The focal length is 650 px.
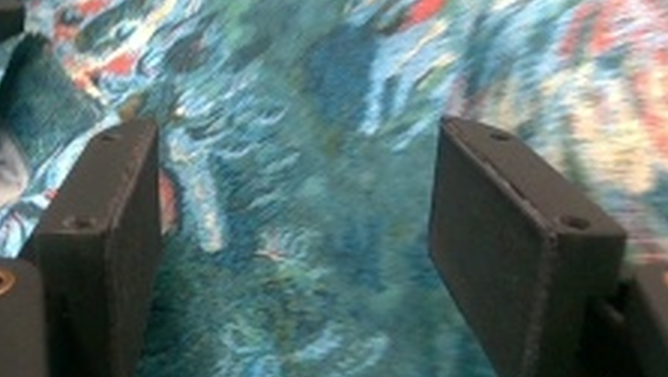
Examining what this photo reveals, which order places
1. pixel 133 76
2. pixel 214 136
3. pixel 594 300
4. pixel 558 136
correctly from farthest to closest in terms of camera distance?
pixel 133 76 → pixel 214 136 → pixel 558 136 → pixel 594 300

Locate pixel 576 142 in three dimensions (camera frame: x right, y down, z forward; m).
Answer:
(0.049, -0.010, 0.141)

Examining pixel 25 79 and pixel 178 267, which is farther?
pixel 25 79

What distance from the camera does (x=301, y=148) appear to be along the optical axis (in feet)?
0.54

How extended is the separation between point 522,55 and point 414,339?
0.07 metres

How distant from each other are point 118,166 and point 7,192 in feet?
0.43

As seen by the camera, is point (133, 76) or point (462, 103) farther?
point (133, 76)

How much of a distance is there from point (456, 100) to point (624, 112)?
34 millimetres

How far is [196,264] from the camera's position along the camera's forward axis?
6.16 inches

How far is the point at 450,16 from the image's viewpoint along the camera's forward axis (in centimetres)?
16.7

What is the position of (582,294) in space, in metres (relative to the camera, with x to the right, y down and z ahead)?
(0.027, 0.012, 0.079)

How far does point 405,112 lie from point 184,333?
0.07 meters

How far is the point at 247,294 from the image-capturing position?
149 mm

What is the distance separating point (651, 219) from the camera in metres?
0.13

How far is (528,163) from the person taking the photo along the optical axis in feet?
0.30

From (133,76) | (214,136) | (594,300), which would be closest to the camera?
(594,300)

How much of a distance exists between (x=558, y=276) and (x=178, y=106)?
133 mm

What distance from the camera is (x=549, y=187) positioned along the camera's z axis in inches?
3.36

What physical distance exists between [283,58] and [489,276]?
0.11m

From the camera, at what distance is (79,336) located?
7.3cm

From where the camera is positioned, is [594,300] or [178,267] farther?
[178,267]

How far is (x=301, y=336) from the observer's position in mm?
141

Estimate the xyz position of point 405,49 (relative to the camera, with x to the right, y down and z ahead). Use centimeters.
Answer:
(1.8, -3.6, 16.8)
